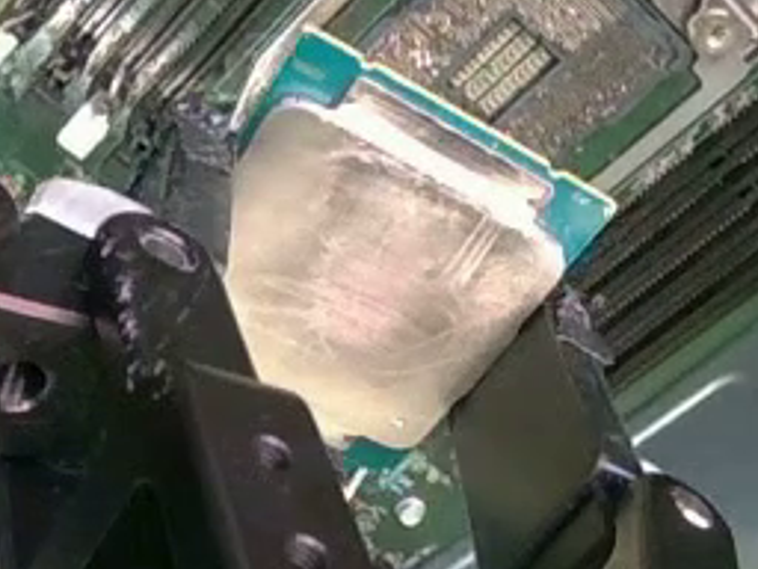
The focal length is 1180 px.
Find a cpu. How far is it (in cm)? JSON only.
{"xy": [392, 259], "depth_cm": 14.3}
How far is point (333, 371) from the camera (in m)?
0.15
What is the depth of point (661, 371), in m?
0.28
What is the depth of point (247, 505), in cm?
8.0
